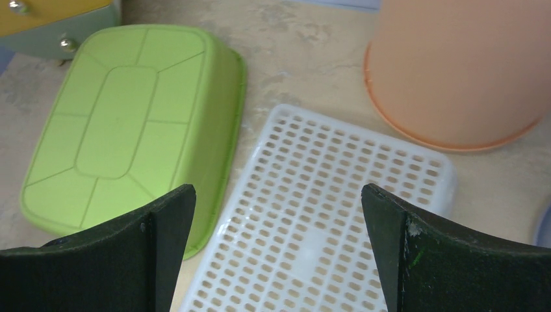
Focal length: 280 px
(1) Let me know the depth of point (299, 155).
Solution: Approximately 294 millimeters
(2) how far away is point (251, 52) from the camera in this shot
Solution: Approximately 465 millimeters
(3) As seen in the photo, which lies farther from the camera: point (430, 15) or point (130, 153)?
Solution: Point (130, 153)
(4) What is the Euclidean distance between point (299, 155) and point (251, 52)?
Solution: Approximately 253 millimeters
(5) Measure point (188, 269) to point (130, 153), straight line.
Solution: Approximately 171 millimeters
